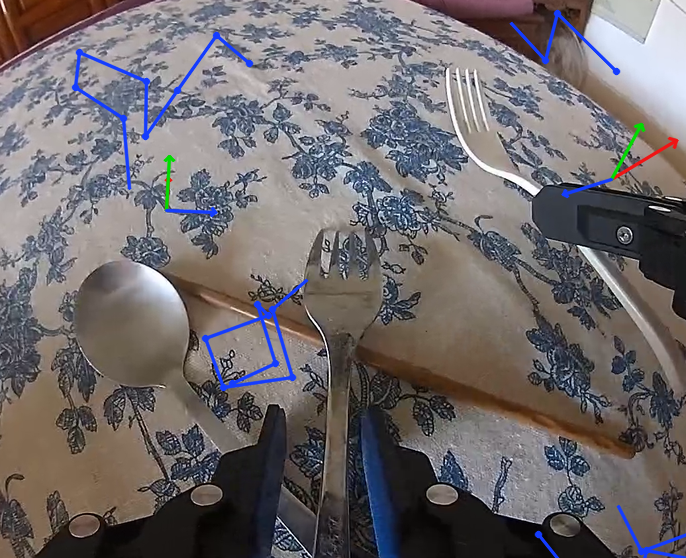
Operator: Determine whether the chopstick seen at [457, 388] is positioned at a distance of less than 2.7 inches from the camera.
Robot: No.
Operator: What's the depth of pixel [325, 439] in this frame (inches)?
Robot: 4.7
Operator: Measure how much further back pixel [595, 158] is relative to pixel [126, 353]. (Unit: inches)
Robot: 3.7
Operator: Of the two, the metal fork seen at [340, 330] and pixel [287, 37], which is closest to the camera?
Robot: metal fork seen at [340, 330]
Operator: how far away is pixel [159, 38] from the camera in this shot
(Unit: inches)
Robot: 12.4
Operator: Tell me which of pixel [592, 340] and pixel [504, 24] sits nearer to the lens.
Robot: pixel [592, 340]
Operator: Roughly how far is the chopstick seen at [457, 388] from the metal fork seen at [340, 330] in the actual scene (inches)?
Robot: 1.8
